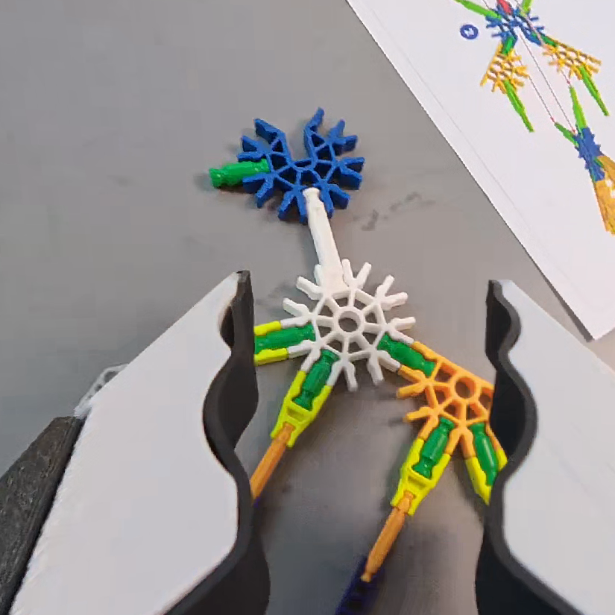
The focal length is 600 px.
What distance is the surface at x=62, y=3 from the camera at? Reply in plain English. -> The distance between the lens and the surface at x=62, y=3 is 8 inches.
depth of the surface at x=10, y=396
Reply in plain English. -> Seen from the camera, the surface at x=10, y=396 lies at a depth of 7 inches.
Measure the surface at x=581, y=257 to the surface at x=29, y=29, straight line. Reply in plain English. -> Measured in 3D, the distance from the surface at x=581, y=257 to the surface at x=29, y=29 is 7 inches.
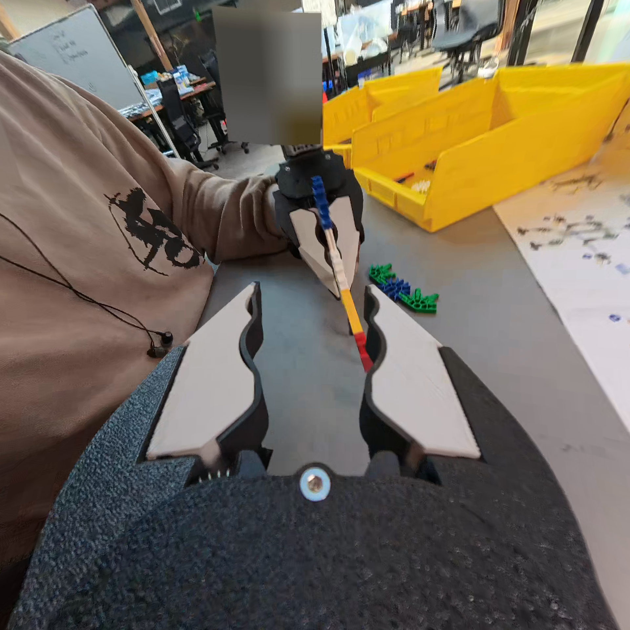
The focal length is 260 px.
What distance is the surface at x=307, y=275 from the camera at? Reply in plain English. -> The distance between the lens and the surface at x=307, y=275 is 15 inches.
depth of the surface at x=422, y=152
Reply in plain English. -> Seen from the camera, the surface at x=422, y=152 lies at a depth of 19 inches.
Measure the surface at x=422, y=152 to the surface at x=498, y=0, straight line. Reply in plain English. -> Measured in 3D, the distance from the surface at x=422, y=152 to the surface at x=498, y=0 is 137 inches.
